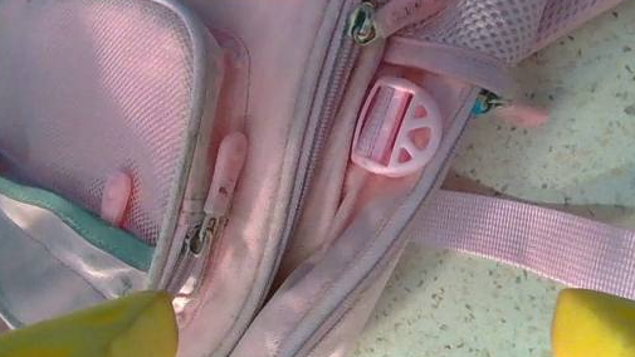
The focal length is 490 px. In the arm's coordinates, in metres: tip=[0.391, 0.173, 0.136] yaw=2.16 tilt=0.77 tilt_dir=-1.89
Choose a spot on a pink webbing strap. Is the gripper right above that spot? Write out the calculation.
Pink webbing strap: at (581, 248)
Spot straight below the gripper: (517, 250)
Error right in the image: about 0.024 m
Error up in the image: about 0.001 m
Image right, in the arm's axes = (cos(yaw), sin(yaw)) = (cos(2.16), sin(2.16)) = (-0.556, 0.831)
Image up, in the arm's axes = (-sin(yaw), cos(yaw)) = (-0.831, -0.556)
Move = error right * image right + error up * image up = 0.024 * (-0.556, 0.831) + 0.001 * (-0.831, -0.556) = (-0.014, 0.019) m
New position = tip + move = (0.391, 0.173) + (-0.014, 0.019) = (0.377, 0.192) m
Length of the move = sqrt((-0.014)^2 + 0.019^2) = 0.024 m
Lined up (within 0.02 m)? 0.024 >= 0.02, so no
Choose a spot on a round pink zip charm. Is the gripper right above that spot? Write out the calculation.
Round pink zip charm: at (395, 122)
Spot straight below the gripper: (517, 250)
Error right in the image: about -0.024 m
Error up in the image: about 0.046 m
Image right, in the arm's axes = (cos(yaw), sin(yaw)) = (cos(2.16), sin(2.16)) = (-0.556, 0.831)
Image up, in the arm's axes = (-sin(yaw), cos(yaw)) = (-0.831, -0.556)
Move = error right * image right + error up * image up = -0.024 * (-0.556, 0.831) + 0.046 * (-0.831, -0.556) = (-0.025, -0.046) m
New position = tip + move = (0.391, 0.173) + (-0.025, -0.046) = (0.366, 0.127) m
Length of the move = sqrt((-0.025)^2 + (-0.046)^2) = 0.052 m
Lined up (within 0.02 m)? 0.052 >= 0.02, so no
